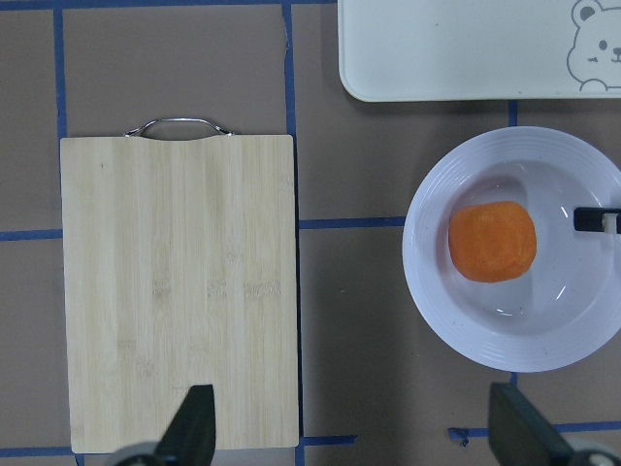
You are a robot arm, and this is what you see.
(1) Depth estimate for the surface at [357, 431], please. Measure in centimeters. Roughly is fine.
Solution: 49 centimeters
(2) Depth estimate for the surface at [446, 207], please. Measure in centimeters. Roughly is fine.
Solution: 46 centimeters
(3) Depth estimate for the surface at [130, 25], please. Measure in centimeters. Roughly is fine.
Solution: 46 centimeters
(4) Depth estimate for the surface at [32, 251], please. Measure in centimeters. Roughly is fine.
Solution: 47 centimeters
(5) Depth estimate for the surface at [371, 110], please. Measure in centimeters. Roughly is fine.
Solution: 48 centimeters
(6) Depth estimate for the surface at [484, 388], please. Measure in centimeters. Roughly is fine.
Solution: 50 centimeters
